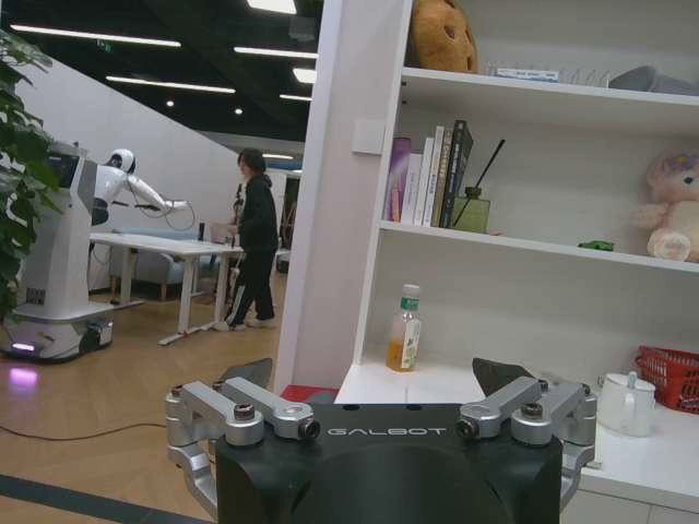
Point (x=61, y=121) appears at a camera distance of 367.5 cm.
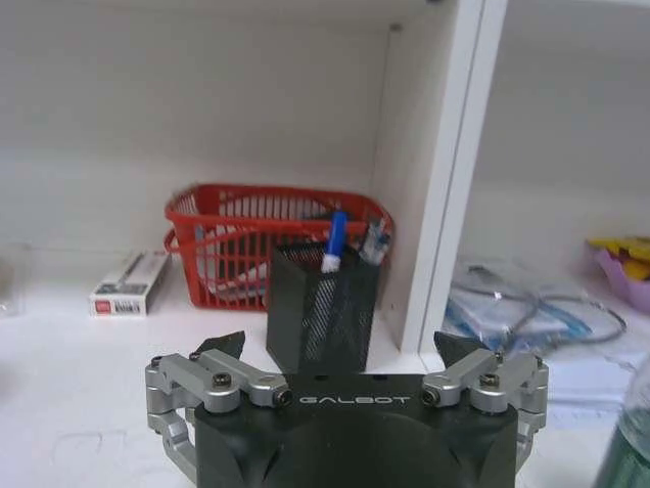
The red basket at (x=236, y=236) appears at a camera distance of 39.7 cm.
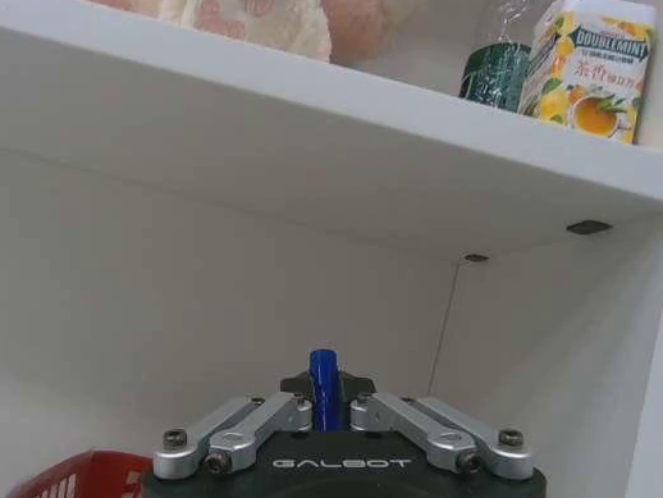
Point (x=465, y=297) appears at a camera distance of 38.8 cm.
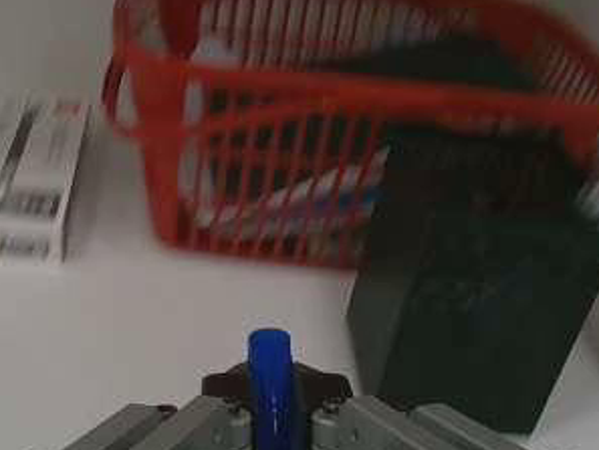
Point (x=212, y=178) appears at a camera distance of 37.3 cm.
